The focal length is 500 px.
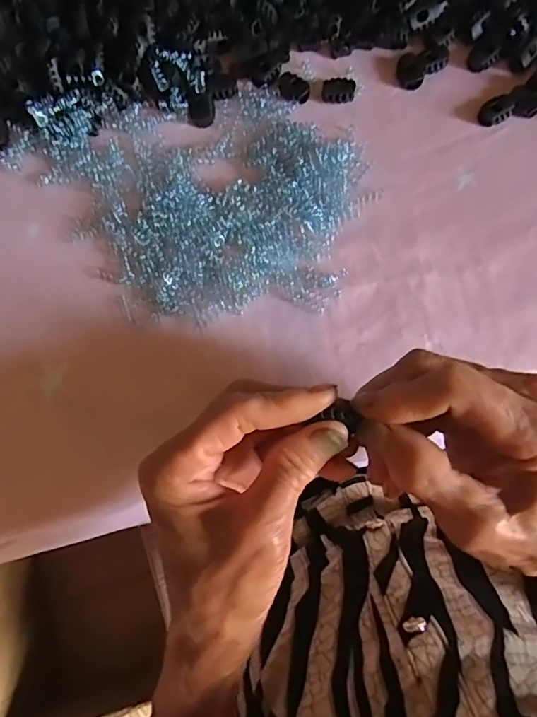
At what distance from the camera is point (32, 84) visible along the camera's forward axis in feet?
1.071

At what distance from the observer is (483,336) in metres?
0.299

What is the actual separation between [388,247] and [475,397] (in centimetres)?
15.5

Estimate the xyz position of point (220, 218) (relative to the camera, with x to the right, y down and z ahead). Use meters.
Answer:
(-0.030, -0.088, 0.310)

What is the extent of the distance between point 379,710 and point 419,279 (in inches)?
9.30

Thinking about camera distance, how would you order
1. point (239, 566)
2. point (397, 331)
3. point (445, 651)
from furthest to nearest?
point (397, 331), point (445, 651), point (239, 566)

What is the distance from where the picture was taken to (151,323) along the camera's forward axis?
30.2 centimetres

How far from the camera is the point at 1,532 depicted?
0.928 feet

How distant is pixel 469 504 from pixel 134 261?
231 mm

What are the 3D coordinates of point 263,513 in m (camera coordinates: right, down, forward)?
(-0.002, 0.062, 0.197)

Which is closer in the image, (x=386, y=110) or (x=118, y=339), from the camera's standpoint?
(x=118, y=339)

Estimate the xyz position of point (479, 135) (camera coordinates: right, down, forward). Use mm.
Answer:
(140, -148, 330)

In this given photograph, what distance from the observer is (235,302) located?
0.303 metres

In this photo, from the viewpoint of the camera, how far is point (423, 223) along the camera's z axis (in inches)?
12.54

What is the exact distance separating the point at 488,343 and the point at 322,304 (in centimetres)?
10.2

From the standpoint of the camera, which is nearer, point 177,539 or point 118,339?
point 177,539

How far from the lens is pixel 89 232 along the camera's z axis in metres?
0.315

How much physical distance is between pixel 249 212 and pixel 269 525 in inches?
7.73

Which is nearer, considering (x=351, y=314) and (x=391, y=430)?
(x=391, y=430)

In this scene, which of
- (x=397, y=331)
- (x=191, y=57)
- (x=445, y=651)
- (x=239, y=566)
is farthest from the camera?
(x=191, y=57)

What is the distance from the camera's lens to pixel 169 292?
0.304 meters

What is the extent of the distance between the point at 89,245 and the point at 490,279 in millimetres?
252

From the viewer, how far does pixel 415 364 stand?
0.209 metres
